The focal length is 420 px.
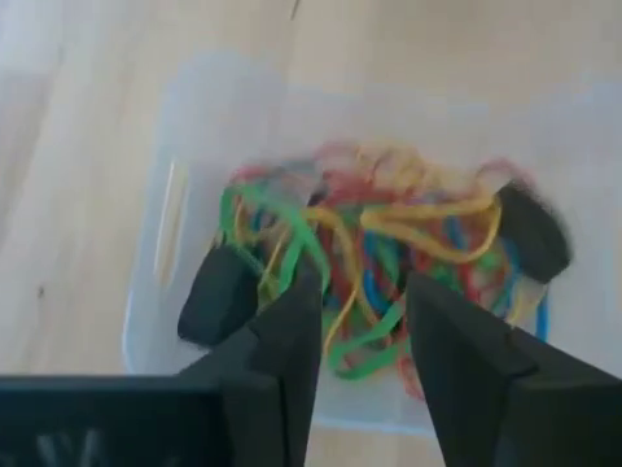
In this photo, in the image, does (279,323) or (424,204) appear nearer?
(279,323)

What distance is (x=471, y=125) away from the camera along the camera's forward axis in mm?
243

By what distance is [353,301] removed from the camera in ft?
0.618

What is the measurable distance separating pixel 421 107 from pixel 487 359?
0.208 m

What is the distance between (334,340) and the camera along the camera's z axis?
0.642ft

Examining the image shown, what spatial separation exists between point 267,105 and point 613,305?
0.729 ft

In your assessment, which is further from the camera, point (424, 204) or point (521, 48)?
point (521, 48)

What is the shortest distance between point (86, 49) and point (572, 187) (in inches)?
11.77

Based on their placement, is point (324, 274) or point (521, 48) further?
point (521, 48)

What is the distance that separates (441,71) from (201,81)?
144 millimetres

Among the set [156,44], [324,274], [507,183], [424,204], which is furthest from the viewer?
[156,44]

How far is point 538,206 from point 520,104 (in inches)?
2.81

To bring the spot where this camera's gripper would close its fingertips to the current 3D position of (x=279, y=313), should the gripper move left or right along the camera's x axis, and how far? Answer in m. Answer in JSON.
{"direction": "left", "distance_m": 0.019}

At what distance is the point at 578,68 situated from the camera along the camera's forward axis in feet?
0.815

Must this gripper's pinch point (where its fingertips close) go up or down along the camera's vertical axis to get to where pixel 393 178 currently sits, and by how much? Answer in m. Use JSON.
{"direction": "up", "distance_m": 0.049}

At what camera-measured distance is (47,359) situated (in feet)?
0.734

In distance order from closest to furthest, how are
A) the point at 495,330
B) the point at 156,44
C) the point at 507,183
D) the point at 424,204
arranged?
the point at 495,330
the point at 424,204
the point at 507,183
the point at 156,44

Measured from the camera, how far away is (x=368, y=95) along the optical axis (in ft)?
0.814

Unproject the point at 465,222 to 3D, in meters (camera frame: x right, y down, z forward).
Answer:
(0.079, -0.006, 0.213)

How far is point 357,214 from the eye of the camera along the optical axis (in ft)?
0.633

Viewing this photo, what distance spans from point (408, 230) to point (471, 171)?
0.222 ft

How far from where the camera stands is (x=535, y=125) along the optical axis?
242mm

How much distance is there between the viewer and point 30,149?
24.6 cm

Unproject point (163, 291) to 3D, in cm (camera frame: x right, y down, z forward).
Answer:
(-7.9, 3.1, 22.9)

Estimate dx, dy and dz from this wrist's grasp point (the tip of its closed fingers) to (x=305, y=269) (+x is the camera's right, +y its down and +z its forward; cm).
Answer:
(-1.6, -0.2, 8.5)

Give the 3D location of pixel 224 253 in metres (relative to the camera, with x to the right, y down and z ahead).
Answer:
(-0.040, 0.009, 0.200)

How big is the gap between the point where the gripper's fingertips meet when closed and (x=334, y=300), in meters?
0.083
